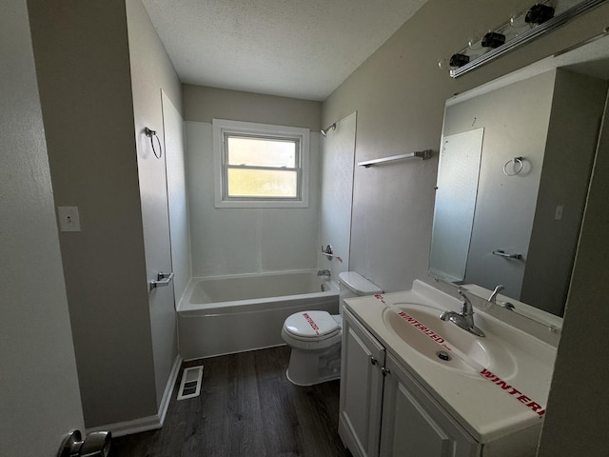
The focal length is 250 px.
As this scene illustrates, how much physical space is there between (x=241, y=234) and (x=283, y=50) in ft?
6.23

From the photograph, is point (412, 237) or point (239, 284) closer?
point (412, 237)

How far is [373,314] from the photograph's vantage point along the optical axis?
49.2 inches

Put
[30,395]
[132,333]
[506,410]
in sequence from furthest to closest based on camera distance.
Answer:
1. [132,333]
2. [506,410]
3. [30,395]

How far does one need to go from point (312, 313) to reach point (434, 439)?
1364 millimetres

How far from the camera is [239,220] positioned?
299cm

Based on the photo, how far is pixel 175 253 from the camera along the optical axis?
2.17 meters

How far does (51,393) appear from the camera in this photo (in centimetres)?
47

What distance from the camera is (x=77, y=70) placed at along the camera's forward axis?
4.00 feet

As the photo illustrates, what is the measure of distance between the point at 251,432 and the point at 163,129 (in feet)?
7.04

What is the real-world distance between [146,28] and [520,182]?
2.16 meters

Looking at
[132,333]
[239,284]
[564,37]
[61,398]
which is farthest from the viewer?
[239,284]

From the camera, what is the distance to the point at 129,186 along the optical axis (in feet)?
4.45

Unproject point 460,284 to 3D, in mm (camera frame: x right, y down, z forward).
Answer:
(798, 285, 1292)

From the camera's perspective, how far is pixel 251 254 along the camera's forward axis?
10.2 ft

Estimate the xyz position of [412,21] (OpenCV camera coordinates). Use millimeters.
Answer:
(652, -1250, 1522)

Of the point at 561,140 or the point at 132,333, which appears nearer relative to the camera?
the point at 561,140

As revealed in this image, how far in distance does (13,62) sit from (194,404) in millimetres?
2019

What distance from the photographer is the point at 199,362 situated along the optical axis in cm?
220

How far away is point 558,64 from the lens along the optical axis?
90 centimetres

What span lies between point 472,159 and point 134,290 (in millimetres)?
1924

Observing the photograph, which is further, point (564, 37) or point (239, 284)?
point (239, 284)

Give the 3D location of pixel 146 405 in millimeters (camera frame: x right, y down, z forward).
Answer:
(-983, 1095, 1563)
